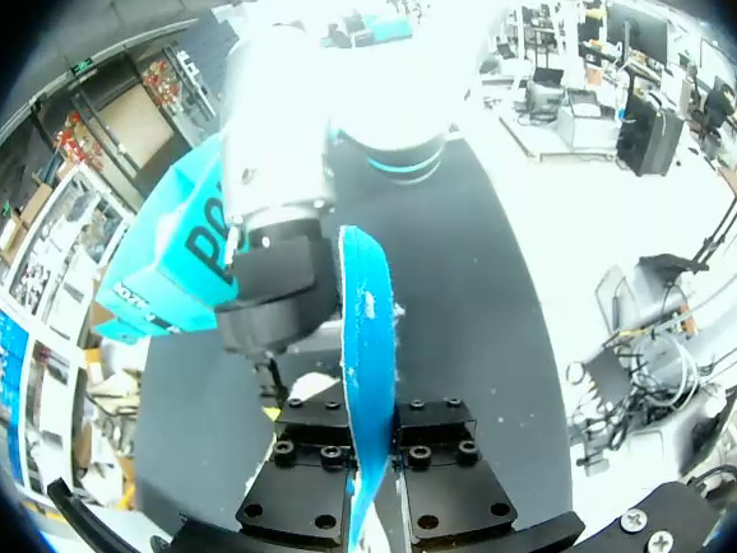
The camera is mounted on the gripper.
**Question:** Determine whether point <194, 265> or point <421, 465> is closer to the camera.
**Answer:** Point <421, 465>.

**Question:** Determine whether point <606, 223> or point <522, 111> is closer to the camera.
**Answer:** Point <606, 223>.

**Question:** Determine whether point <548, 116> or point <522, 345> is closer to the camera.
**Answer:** Point <522, 345>.

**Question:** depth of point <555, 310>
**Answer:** 82.1 cm.

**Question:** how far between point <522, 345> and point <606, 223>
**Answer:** 137.1 cm.

